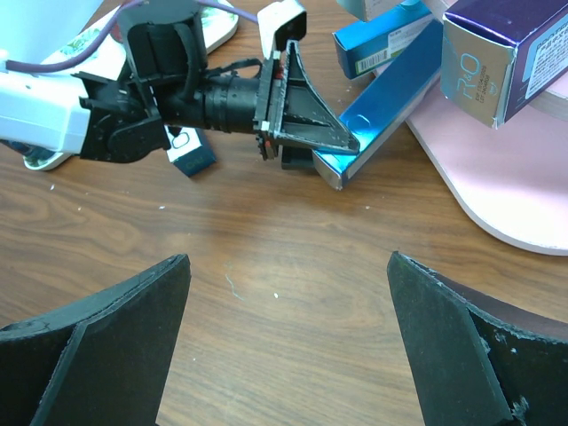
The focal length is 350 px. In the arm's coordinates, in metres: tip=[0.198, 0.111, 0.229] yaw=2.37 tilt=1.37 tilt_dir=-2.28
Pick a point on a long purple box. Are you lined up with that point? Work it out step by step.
Long purple box: at (506, 46)
Where the gripper would land if it went straight down: (356, 338)
Gap right in the image ≈ 0.102 m
Gap up in the image ≈ 0.079 m
Image right, in the arm's axes = (cos(yaw), sin(yaw)) = (cos(2.37), sin(2.37)) = (-0.717, 0.697)
Image up, in the arm's axes = (-sin(yaw), cos(yaw)) = (-0.697, -0.717)
Move = gap right * image right + gap up * image up = 0.102 * (-0.717, 0.697) + 0.079 * (-0.697, -0.717) = (-0.128, 0.014) m
New position = tip + move = (0.198, 0.111) + (-0.128, 0.014) = (0.070, 0.125) m
Length of the move = sqrt((-0.128)^2 + 0.014^2) = 0.129 m
Lined up (within 0.02 m)? 0.129 >= 0.02, so no
